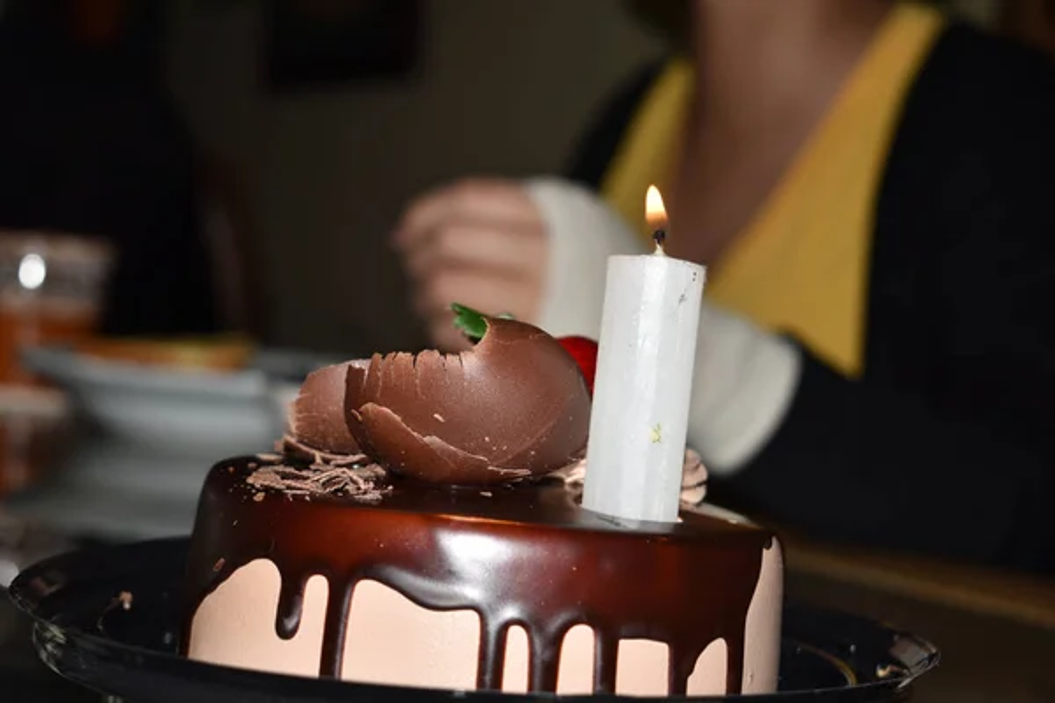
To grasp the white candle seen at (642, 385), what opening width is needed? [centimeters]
I'd estimate 2.4 centimeters.
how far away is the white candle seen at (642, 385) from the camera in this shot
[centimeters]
Depth: 51.6 centimeters.
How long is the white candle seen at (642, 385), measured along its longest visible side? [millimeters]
I'd say 87 millimeters.
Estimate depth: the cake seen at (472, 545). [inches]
Somewhere near 20.1 inches.
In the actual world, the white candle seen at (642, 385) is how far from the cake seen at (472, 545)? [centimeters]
Best guess: 6.1 centimeters.
